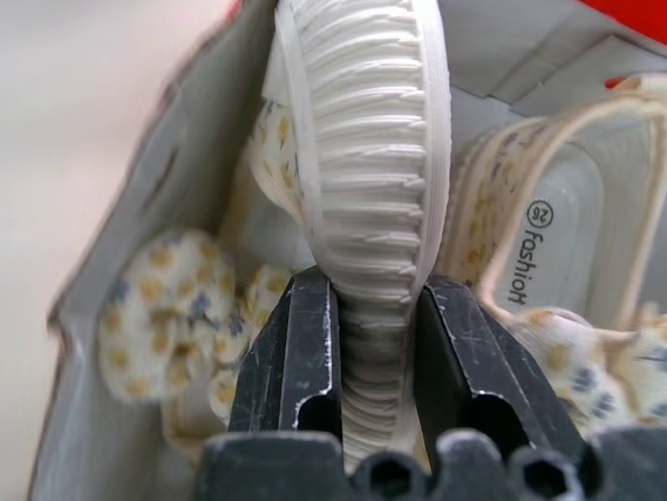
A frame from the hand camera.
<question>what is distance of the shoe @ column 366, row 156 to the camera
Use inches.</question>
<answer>2.8 inches</answer>
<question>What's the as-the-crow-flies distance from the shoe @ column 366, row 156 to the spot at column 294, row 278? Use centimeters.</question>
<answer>2.5 centimeters</answer>
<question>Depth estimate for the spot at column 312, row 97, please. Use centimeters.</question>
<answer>7.5 centimeters</answer>
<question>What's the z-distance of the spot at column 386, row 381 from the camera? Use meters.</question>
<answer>0.085 meters</answer>
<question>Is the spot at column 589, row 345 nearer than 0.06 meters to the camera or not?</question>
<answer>no</answer>
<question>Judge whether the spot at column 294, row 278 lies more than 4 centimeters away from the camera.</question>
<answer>yes</answer>
